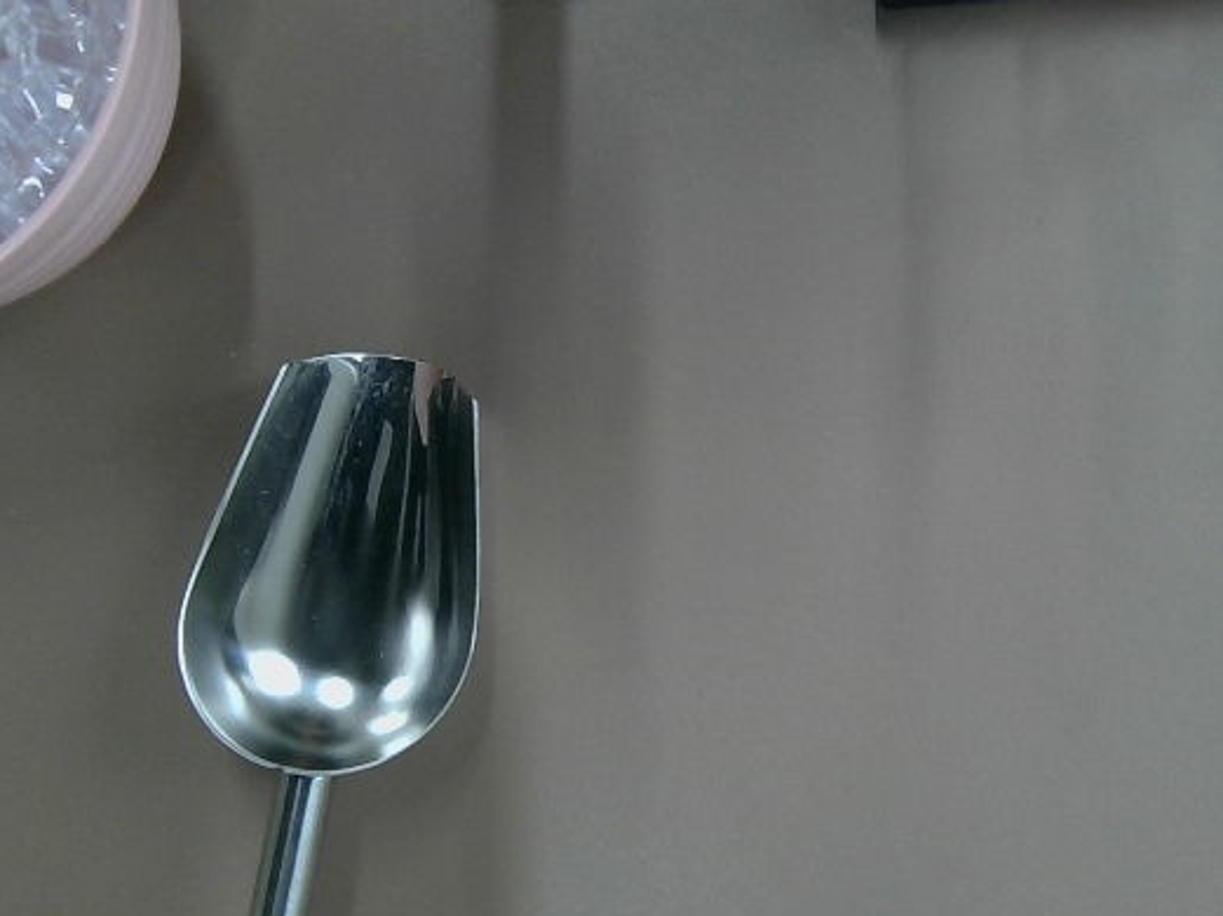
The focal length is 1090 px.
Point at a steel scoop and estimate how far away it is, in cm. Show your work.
Position in the image: (339, 567)
Edges: (179, 650), (412, 745)
Span in the image = sqrt((412 - 179)^2 + (745 - 650)^2) = 252 px
Physical span ≈ 8.2 cm
Distance = focal length * physical span / span in the image = 1090 * 8.2 / 252 = 35.5 cm
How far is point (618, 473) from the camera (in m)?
0.398
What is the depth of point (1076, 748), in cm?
40.4
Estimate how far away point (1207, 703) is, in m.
0.403
